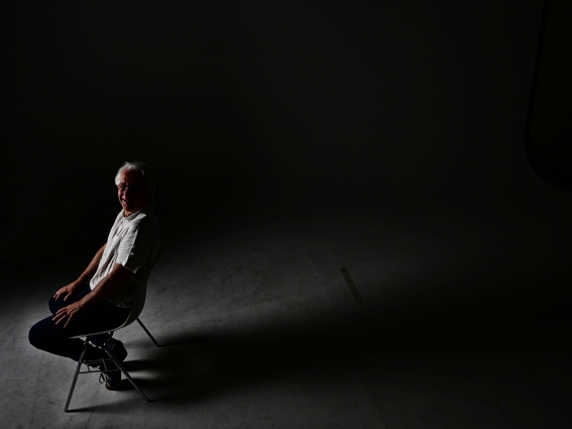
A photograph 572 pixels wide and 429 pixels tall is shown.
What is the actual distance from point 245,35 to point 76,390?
3.47 meters

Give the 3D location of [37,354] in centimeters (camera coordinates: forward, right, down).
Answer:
(306, -161, 91)

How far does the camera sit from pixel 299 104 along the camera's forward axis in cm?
498

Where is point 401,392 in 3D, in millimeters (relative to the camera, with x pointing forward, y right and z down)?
(2652, 647, 998)

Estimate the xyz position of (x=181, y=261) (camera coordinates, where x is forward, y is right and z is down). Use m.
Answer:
(4.11, -0.91, 0.41)

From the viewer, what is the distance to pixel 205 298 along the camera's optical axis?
360cm

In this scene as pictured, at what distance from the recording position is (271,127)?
16.4 ft

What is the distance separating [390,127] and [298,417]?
11.6 feet

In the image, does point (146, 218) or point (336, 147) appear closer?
point (146, 218)

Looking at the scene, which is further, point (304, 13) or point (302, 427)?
point (304, 13)

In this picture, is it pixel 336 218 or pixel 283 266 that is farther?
pixel 336 218

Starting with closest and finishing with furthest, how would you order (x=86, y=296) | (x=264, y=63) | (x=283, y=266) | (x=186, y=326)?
(x=86, y=296) → (x=186, y=326) → (x=283, y=266) → (x=264, y=63)

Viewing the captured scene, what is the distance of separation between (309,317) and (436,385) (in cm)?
98

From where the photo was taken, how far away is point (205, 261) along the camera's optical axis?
4098mm

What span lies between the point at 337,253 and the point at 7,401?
262cm

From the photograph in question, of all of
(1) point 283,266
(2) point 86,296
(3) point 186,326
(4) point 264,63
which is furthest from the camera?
(4) point 264,63

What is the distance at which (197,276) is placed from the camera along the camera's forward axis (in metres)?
3.89

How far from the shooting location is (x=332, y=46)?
15.8 ft

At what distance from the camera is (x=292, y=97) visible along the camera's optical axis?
195 inches

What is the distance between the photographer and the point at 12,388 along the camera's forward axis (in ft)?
9.10

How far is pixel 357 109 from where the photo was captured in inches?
199

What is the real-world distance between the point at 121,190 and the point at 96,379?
1.20 meters

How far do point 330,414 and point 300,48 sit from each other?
3.56 m
